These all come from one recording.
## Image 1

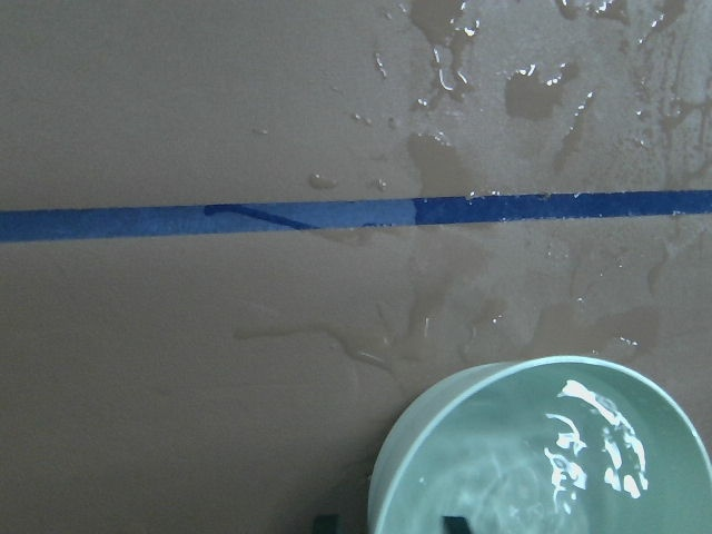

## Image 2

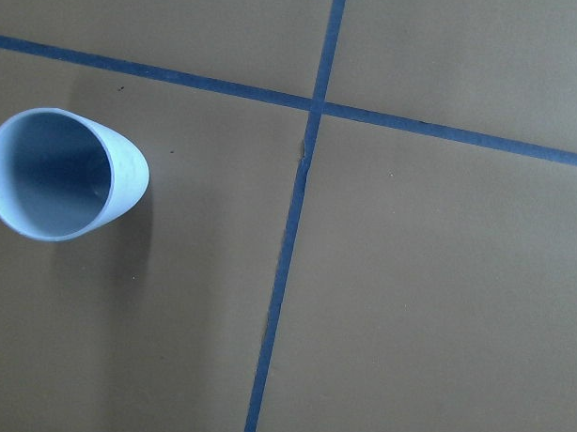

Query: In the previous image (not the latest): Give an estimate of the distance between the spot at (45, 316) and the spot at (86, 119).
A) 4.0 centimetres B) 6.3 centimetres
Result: B
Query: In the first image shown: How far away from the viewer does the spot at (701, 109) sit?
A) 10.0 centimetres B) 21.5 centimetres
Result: B
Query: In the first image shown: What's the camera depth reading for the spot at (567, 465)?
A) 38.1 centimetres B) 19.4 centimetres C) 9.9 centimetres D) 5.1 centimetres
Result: B
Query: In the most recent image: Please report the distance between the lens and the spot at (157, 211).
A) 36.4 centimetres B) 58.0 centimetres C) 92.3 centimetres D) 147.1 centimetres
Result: A
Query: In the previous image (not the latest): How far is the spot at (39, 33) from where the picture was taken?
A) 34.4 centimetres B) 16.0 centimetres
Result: B
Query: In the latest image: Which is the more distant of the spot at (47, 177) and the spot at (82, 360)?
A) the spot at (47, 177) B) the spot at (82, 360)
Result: B
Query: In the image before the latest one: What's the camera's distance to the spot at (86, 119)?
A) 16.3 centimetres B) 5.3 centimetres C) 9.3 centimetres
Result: A
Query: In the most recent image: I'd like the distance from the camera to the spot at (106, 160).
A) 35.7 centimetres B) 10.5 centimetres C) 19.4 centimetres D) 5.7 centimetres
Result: A
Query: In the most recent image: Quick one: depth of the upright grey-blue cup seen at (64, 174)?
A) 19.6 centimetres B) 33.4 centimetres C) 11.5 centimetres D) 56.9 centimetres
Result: B
